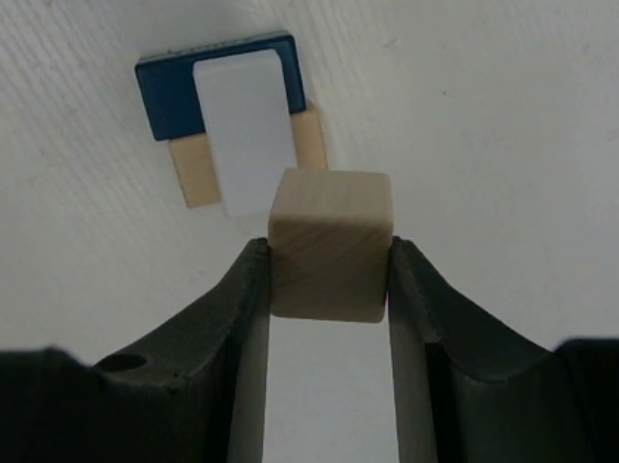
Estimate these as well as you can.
In pixel coordinates with the origin at the top-left and y increasing downward, which has the larger y value: the blue block @ <163, 77> or the tan block @ <190, 152>? the tan block
Of the tan block @ <190, 152> or the tan cube @ <331, 225>, which would a left-moving sweep hit last? the tan block
To widen the gap between the blue block @ <163, 77> and the tan cube @ <331, 225> by moving only the tan cube @ <331, 225>, should it be shoved left or right in the image? right
In a 1x2 grid whose cells are indexed by decreasing x, which cell contains the tan block @ <190, 152>, column 1 or column 0? column 1
Were the photo reflected across its horizontal midline, where would the blue block @ <163, 77> end up, left or right? left
